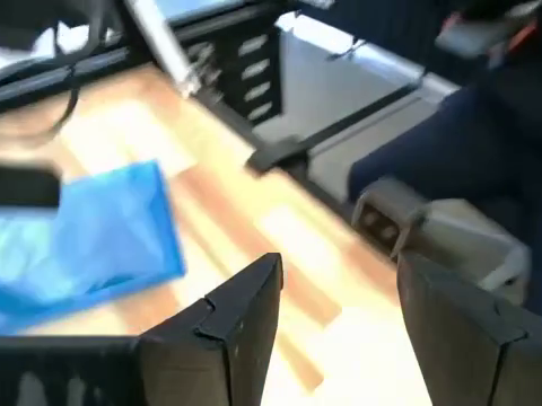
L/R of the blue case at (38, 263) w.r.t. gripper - left
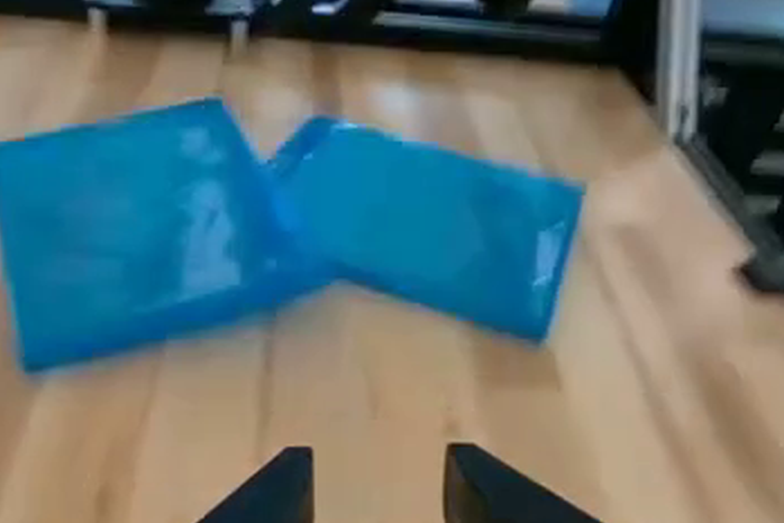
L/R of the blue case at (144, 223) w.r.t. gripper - left
